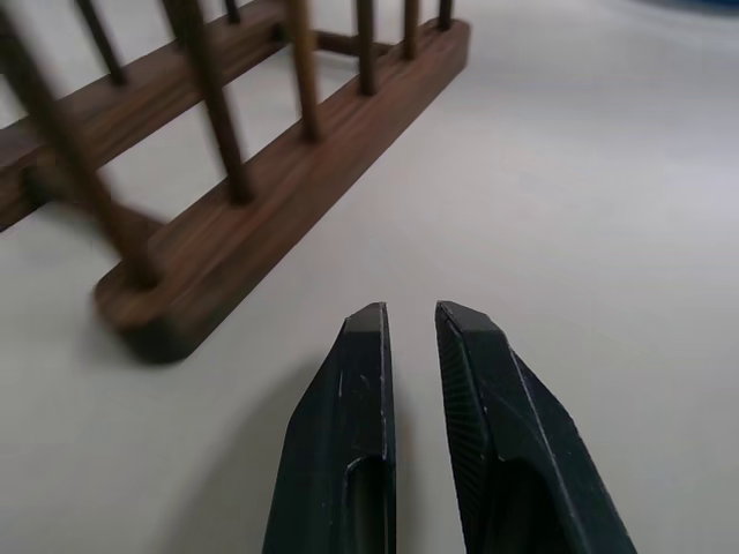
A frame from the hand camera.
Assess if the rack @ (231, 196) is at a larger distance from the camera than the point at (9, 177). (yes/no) no
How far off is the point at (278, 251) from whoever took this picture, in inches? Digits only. 5.6
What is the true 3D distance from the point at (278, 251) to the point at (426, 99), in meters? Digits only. 0.108
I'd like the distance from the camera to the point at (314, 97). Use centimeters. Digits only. 14.5
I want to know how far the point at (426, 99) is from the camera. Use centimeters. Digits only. 20.3
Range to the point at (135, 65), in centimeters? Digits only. 20.4
